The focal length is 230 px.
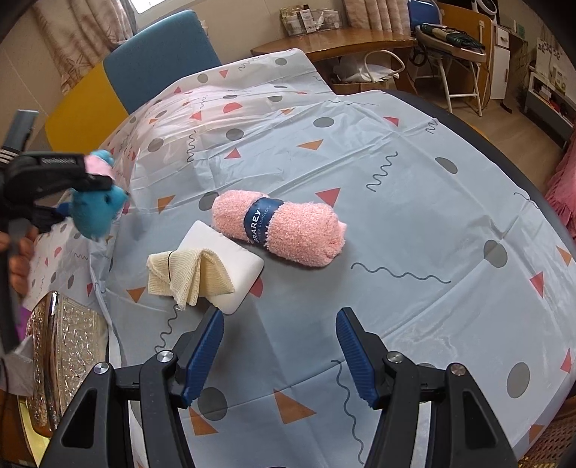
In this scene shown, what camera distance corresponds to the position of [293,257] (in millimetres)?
188

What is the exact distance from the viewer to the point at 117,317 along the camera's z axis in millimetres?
220

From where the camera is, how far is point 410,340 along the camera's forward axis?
142mm

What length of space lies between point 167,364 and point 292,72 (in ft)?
2.103

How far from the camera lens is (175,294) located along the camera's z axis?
16.1 cm

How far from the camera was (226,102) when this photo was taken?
38.4 centimetres

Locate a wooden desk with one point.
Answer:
[344,44]

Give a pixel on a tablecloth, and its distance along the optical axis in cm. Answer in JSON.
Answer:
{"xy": [416, 220], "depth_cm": 19.5}

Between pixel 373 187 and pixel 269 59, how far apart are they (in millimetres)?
515

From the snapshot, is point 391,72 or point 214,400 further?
point 391,72

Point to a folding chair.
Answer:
[449,55]

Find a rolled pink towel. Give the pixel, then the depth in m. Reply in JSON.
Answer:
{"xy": [281, 227], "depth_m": 0.185}

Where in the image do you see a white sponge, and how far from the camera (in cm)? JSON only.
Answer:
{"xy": [243, 263], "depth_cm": 19.3}

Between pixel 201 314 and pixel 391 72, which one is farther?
pixel 391 72

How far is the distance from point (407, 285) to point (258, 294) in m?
0.129

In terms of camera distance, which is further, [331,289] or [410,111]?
[410,111]

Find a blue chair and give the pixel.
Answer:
(161, 51)

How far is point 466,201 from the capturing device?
0.616 feet

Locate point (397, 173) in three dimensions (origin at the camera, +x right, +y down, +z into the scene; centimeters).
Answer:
(12.2, -6.9, 23.0)

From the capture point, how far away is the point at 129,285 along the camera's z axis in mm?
244

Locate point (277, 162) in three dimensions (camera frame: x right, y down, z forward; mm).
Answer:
(-14, -92, 287)

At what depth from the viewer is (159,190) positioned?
1.009ft

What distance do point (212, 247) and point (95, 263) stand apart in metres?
0.239
